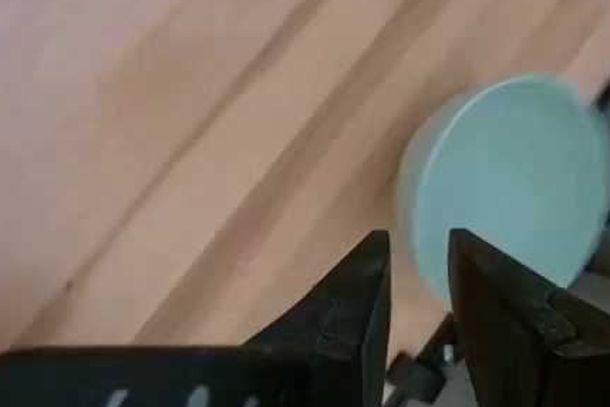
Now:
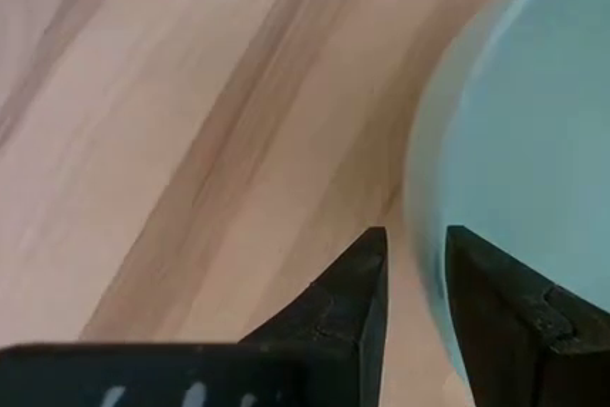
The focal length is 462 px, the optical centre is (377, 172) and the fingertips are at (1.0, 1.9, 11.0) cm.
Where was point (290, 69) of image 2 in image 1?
[335, 123]
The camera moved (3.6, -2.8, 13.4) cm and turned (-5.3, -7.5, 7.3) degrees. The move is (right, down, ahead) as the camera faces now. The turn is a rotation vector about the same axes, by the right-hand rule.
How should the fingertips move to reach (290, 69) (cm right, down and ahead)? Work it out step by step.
Same point in image 1: (335, 123)
Lens distortion: small
Without the rotation = (335, 123) rotated by (5.3, 7.5, -7.3) degrees = (387, 82)
Parallax in x = 387 - 290 = 97 px
Pixels from centre = 387 - 377 = 10 px
Depth = (focal length · move right - pixels from centre · move ahead) / parallax = (462 · 3.6 - 10 · 13.4) / 97 = (1663.2 - 134) / 97 = 1529.2 / 97 = 15.8 cm
Right of the camera = (x - centre x) · depth / focal length = (290 - 377) · 15.8 / 462 = -3.0 cm
Down from the camera = (y - centre y) · depth / focal length = (69 - 172) · 15.8 / 462 = -3.5 cm
From the fingertips = (right, down, depth) - fingertips = (-3.0, -3.5, 15.8) - (1.0, 1.9, 11.0) = (-4.0, -5.4, 4.8) cm
Would the fingertips close on that exact spot? no
